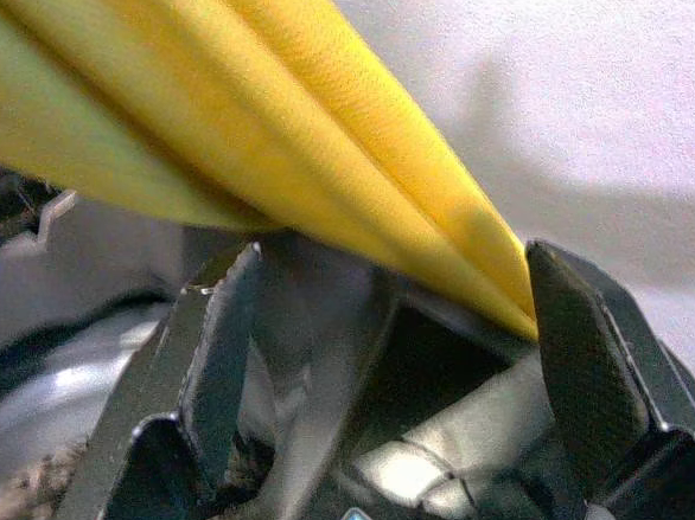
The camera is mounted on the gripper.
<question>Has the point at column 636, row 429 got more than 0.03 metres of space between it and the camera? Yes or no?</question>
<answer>Yes.</answer>
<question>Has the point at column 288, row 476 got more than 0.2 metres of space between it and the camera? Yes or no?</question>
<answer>No.</answer>
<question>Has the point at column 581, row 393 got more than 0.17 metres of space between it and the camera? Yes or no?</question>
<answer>No.</answer>
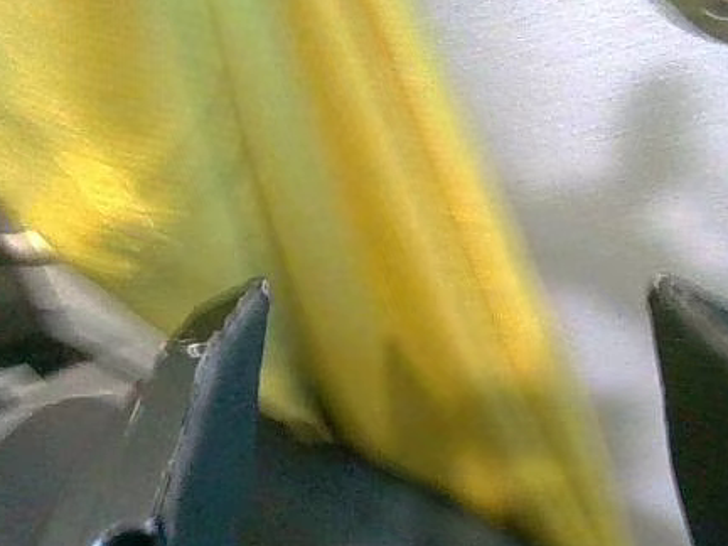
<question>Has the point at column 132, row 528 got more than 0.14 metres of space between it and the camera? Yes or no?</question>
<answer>No.</answer>
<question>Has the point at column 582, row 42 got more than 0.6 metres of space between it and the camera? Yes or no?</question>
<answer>No.</answer>
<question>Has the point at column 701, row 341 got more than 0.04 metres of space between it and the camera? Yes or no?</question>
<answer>Yes.</answer>
